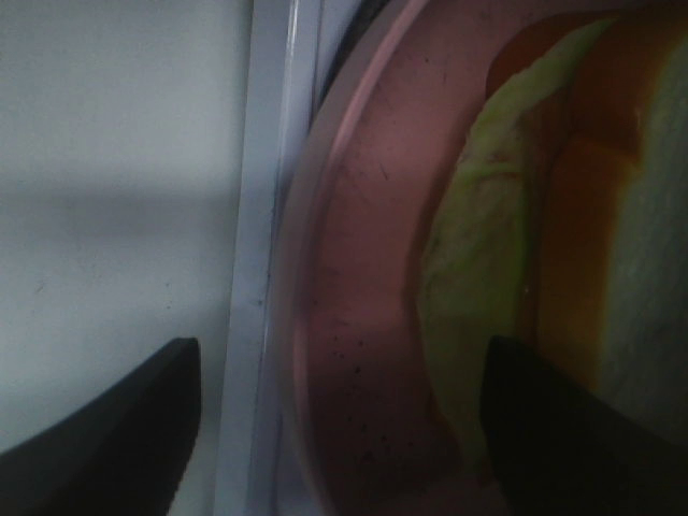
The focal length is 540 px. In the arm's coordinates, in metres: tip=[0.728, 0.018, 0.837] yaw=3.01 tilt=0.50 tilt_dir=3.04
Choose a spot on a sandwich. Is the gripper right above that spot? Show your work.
Sandwich: pixel (559, 214)
Going straight down, the gripper lands at: (270, 301)
Gap right in the picture ~ 0.066 m
Gap up in the picture ~ 0.029 m
Picture right, in the arm's axes = (cos(yaw), sin(yaw)) = (cos(3.01), sin(3.01)) = (-0.991, 0.131)
Picture up, in the arm's axes = (-sin(yaw), cos(yaw)) = (-0.131, -0.991)
Move = gap right * picture right + gap up * picture up = 0.066 * (-0.991, 0.131) + 0.029 * (-0.131, -0.991) = (-0.069, -0.020) m
Goal = tip + move = (0.728, 0.018) + (-0.069, -0.020) = (0.659, -0.002) m
Length of the move = sqrt((-0.069)**2 + (-0.020)**2) = 0.072 m
Lined up (within 0.02 m)? 0.072 >= 0.02, so no
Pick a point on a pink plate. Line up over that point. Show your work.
Pink plate: pixel (367, 269)
Going straight down, the gripper lands at: (270, 301)
Gap right in the picture ~ 0.023 m
Gap up in the picture ~ 0.012 m
Picture right, in the arm's axes = (cos(yaw), sin(yaw)) = (cos(3.01), sin(3.01)) = (-0.991, 0.131)
Picture up, in the arm's axes = (-sin(yaw), cos(yaw)) = (-0.131, -0.991)
Move = gap right * picture right + gap up * picture up = 0.023 * (-0.991, 0.131) + 0.012 * (-0.131, -0.991) = (-0.024, -0.009) m
Goal = tip + move = (0.728, 0.018) + (-0.024, -0.009) = (0.704, 0.009) m
Length of the move = sqrt((-0.024)**2 + (-0.009)**2) = 0.026 m
Lined up before the move (within 0.02 m)? 0.026 >= 0.02, so no
